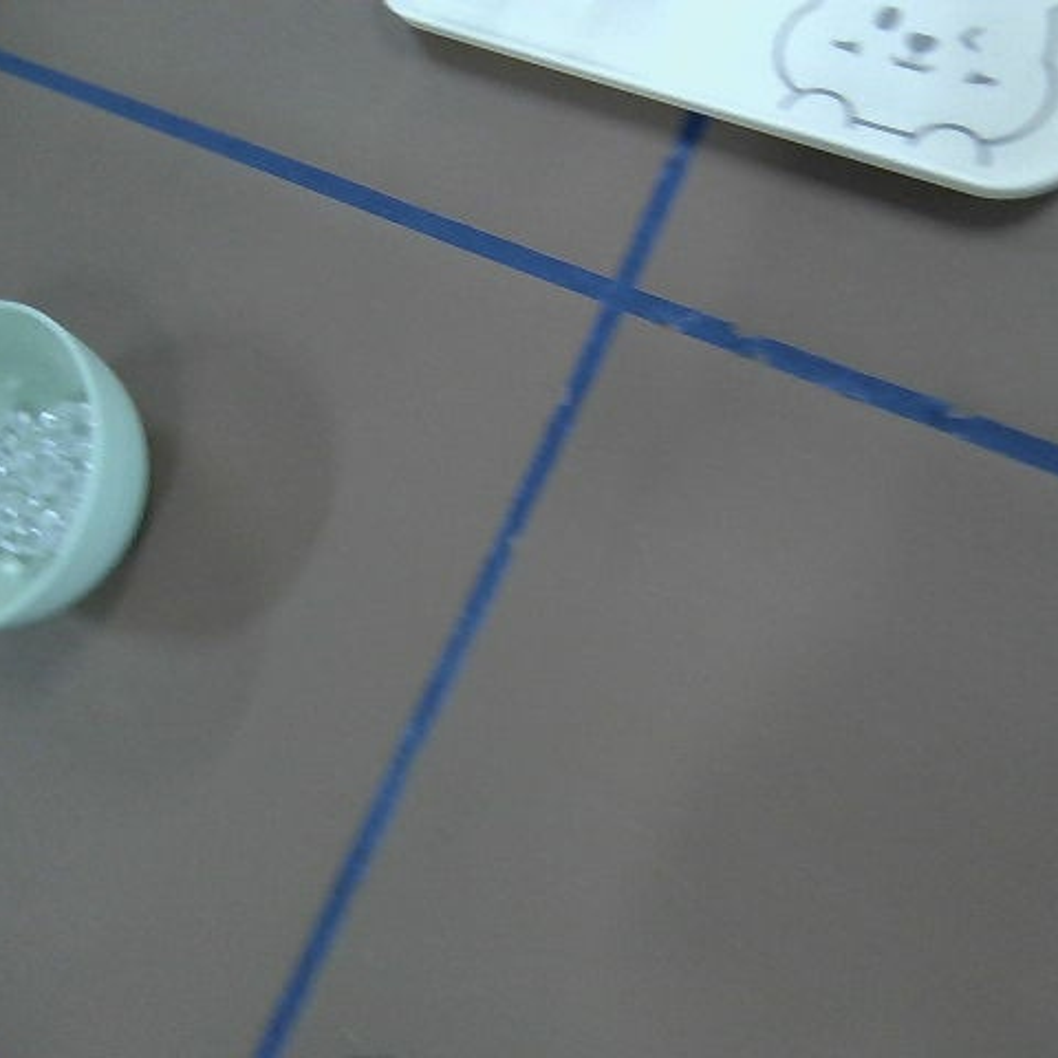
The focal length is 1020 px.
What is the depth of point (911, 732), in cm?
33.5
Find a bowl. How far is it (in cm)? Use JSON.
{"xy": [27, 430], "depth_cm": 45.3}
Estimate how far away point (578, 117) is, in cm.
41.5
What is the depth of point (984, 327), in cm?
35.2
